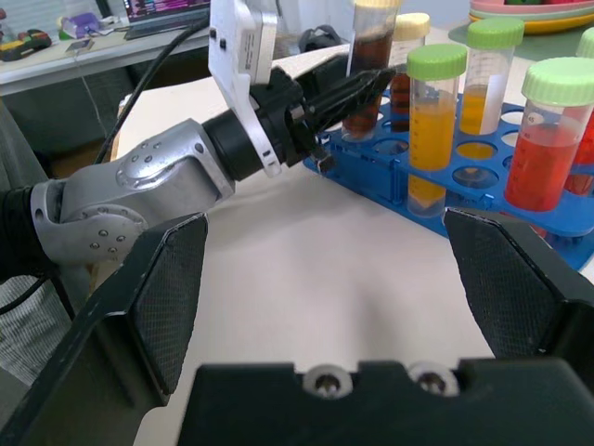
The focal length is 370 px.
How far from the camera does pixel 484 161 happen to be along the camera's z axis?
0.235 metres

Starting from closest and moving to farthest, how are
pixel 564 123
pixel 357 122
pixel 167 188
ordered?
pixel 564 123 < pixel 167 188 < pixel 357 122

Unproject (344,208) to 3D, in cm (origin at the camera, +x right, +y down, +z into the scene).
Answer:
(3.9, -1.1, 27.6)

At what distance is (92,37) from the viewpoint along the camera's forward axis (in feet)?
4.235

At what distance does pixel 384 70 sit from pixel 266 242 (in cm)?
14.2

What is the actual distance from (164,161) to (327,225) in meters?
0.116

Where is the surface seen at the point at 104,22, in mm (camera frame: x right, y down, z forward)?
(-740, -789, 1434)

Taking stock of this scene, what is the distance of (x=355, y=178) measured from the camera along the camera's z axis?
286mm

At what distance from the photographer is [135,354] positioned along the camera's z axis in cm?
6.4

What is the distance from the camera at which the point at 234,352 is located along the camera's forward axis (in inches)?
7.47

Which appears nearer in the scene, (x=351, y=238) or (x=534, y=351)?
(x=534, y=351)

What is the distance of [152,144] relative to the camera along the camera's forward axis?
0.221 m

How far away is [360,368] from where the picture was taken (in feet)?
0.169

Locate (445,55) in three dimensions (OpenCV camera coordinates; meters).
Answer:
(0.082, -0.090, 0.196)

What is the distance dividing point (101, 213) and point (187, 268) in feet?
0.498

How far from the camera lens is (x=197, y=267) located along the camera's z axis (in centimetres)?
9.3

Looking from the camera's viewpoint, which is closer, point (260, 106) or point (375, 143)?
point (260, 106)

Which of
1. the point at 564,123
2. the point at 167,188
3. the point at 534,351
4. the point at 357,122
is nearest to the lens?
the point at 534,351

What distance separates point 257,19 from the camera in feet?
0.582

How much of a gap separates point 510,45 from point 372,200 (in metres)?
0.131

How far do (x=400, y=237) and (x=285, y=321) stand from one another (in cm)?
9.7

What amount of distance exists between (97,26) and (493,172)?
5.308 ft

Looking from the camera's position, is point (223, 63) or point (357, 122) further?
point (357, 122)
